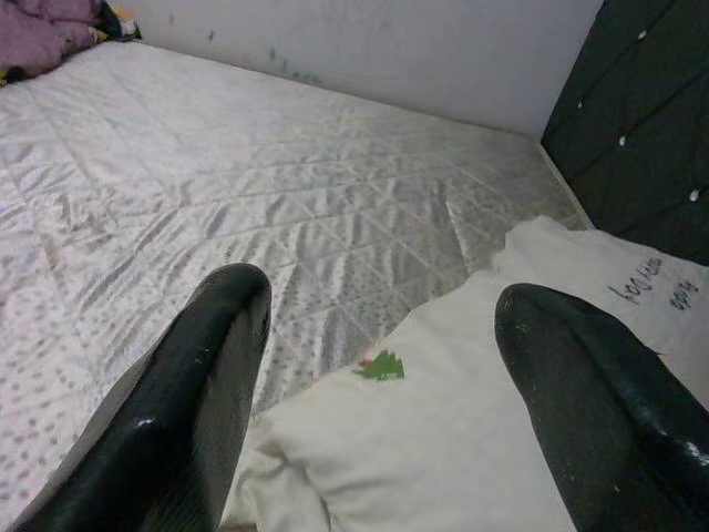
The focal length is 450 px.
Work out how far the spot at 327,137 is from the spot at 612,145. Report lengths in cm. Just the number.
62.9
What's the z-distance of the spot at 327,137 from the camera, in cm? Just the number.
105.9
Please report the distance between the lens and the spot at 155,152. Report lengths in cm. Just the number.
84.0
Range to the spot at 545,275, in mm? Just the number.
535
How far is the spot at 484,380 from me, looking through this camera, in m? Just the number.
0.363
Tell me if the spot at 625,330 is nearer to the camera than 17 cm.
Yes
